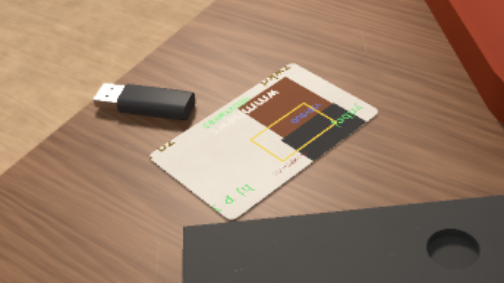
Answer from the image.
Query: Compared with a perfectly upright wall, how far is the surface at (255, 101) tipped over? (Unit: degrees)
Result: 90°
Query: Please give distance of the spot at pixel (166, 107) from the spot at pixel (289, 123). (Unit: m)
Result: 0.054 metres
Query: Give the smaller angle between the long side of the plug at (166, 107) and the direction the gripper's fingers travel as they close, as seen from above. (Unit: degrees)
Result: 17°
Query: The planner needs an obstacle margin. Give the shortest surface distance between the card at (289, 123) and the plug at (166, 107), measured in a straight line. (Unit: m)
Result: 0.005 metres
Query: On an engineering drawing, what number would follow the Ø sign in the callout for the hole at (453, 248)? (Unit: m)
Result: 0.018 metres
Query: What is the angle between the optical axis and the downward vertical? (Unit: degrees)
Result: 48°
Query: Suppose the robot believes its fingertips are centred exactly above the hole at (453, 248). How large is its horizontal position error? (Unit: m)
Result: 0.117 metres
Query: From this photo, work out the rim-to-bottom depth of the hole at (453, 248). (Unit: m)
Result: 0.004 metres
